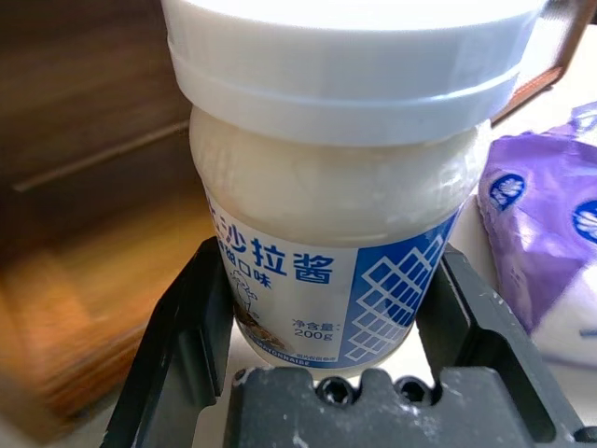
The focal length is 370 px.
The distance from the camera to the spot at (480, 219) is 21.1 cm.
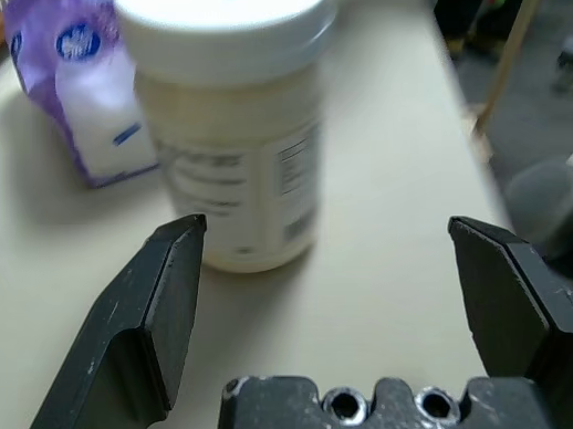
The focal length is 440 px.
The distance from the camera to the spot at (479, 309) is 9.5 cm.
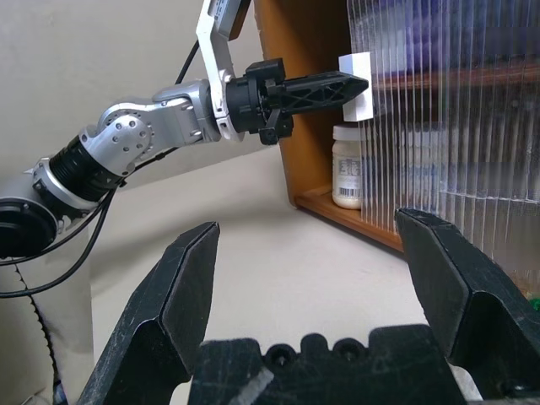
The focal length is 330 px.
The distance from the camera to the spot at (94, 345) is 23.8 cm.
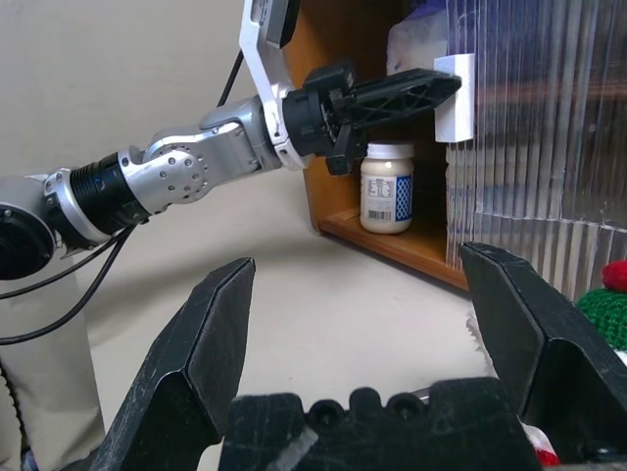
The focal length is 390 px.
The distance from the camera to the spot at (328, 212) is 46.6 cm.
